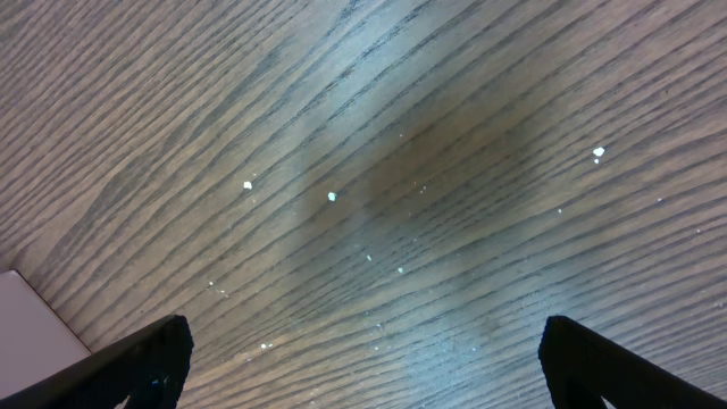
**So how far is the spot at x=658, y=344 from the spot at x=500, y=144 (inches)? Format: JSON**
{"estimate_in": 5.0}

**Please report the distance between the lens and the spot at x=658, y=344. Report lengths in inches. Format: JSON**
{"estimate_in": 6.9}

**I want to know how far the spot at x=500, y=144 is from the camera. Report lengths in inches. Format: JSON**
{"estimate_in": 6.3}

**Can you tell how far the spot at x=479, y=91 is from the camera (inches)? Format: JSON**
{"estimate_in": 6.1}

